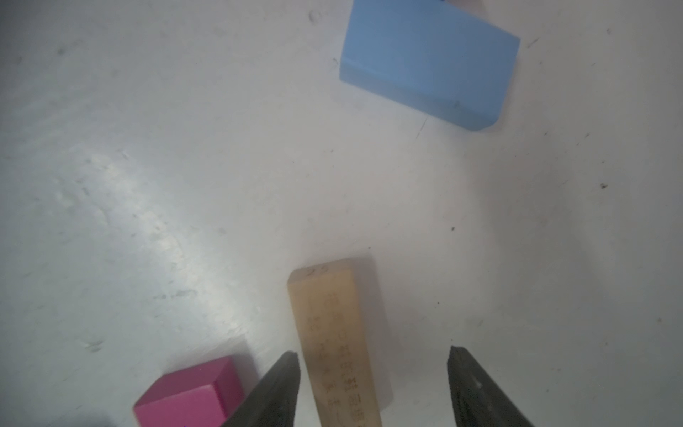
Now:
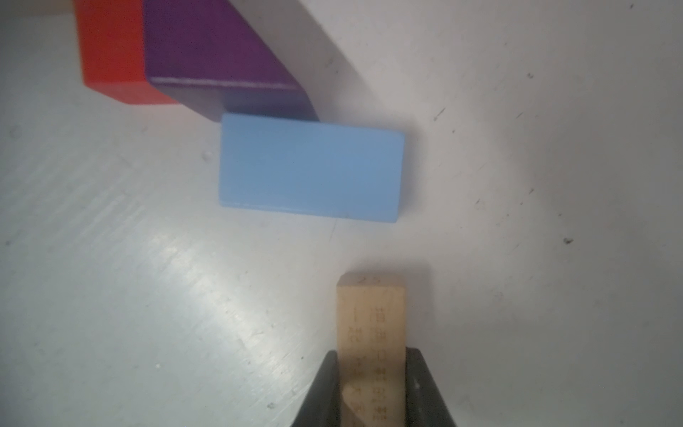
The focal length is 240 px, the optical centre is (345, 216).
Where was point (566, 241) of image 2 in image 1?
[599, 188]
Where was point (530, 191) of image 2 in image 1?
[584, 137]
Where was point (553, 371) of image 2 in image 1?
[565, 298]
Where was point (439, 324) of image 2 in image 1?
[488, 240]
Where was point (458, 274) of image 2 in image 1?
[512, 198]
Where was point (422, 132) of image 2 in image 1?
[515, 57]
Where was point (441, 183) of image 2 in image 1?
[518, 110]
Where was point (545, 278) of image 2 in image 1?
[577, 217]
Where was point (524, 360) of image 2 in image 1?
[545, 285]
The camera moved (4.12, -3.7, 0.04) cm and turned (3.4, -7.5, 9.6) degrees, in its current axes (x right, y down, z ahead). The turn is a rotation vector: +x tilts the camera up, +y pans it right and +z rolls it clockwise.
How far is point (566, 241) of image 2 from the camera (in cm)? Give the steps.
Match in image 1: (599, 188)
Lens distortion: small
With the camera's turn undone = (599, 188) rotated by (-3.4, 7.5, -9.6) degrees = (664, 148)
Disparity in x = 664 − 566 = 98 px
Pixels from centre = 664 − 345 = 319 px
Depth = (focal length × move right − pixels from centre × move ahead) ÷ disparity = (240 × 4.12 − 319 × 0.04) ÷ 98 = (988.8 − 12.76) ÷ 98 = 976.04 ÷ 98 = 10.0 cm
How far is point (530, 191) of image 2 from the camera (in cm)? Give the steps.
Match in image 1: (584, 137)
Lens distortion: small
With the camera's turn undone = (584, 137) rotated by (-3.4, 7.5, -9.6) degrees = (630, 96)
Disparity in x = 630 − 530 = 100 px
Pixels from centre = 630 − 345 = 285 px
Depth = (focal length × move right − pixels from centre × move ahead) ÷ disparity = (240 × 4.12 − 285 × 0.04) ÷ 100 = (988.8 − 11.4) ÷ 100 = 977.4 ÷ 100 = 9.8 cm
